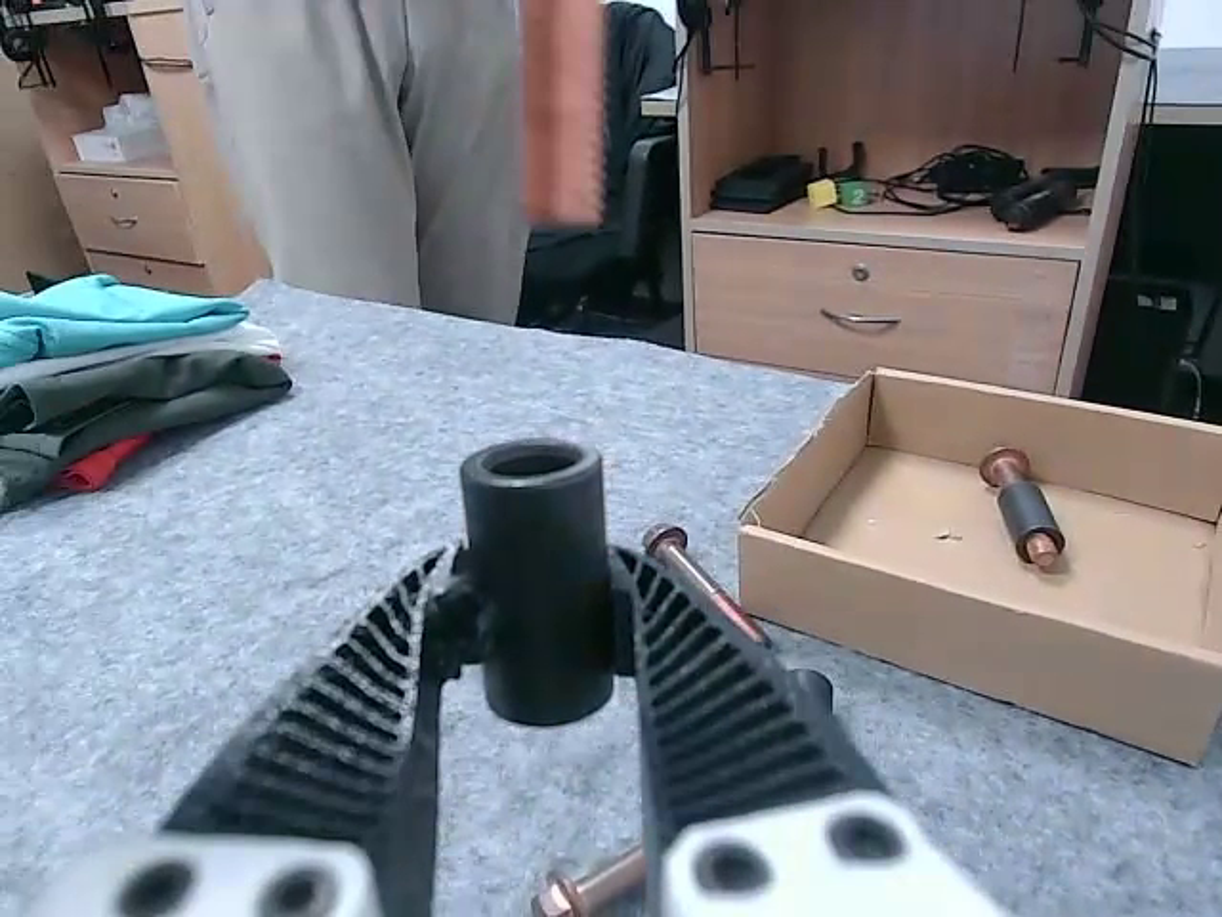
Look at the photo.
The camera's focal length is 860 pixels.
Any idea how wide the upright sleeve is? A rough figure will do. Answer: 2 centimeters.
Please estimate the real-world length of the upright sleeve, taking its longest visible dimension. A rough figure will do. Answer: 4 centimeters.
depth from camera for the upright sleeve
A rough figure will do. Answer: 11 centimeters.
